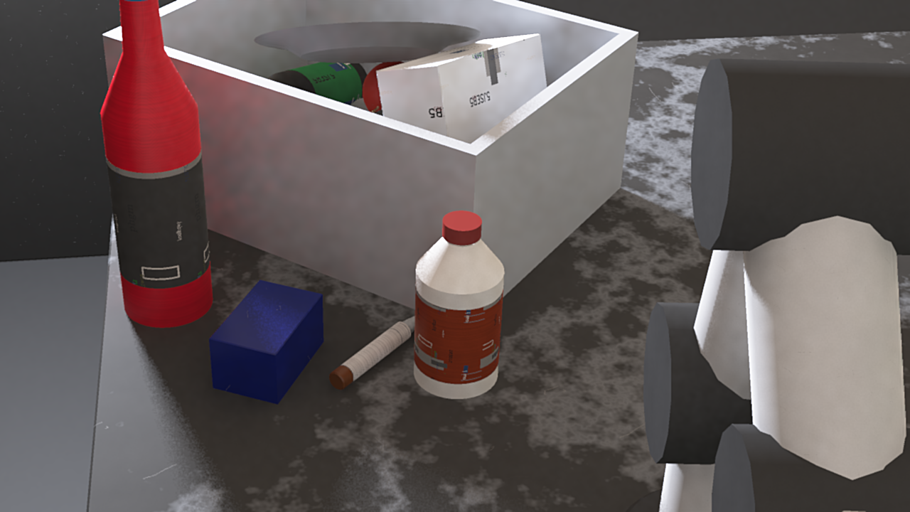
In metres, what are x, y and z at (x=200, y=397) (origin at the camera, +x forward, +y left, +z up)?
(1.060, 0.201, -0.112)

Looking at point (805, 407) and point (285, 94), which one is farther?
point (285, 94)

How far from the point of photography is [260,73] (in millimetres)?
1431

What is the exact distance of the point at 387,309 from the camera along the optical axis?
3.837 ft

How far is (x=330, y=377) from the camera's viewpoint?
107.2 centimetres

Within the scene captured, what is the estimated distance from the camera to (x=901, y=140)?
2.080 feet

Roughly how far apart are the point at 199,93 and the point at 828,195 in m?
0.698

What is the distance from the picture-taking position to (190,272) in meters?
1.119

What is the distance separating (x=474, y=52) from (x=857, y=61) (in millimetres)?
672

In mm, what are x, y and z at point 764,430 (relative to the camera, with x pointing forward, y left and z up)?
(675, -156, -88)

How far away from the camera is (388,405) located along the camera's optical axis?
105.9 centimetres

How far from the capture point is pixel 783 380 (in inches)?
25.98

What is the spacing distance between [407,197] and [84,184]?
1.699m

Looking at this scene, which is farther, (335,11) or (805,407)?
(335,11)

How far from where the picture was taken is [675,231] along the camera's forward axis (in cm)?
129.7

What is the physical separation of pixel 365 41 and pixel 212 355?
0.327 meters

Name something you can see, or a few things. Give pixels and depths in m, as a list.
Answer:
- box [266,341]: 1.041 m
- plate [367,40]: 1.198 m

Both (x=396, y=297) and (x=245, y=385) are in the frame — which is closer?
(x=245, y=385)
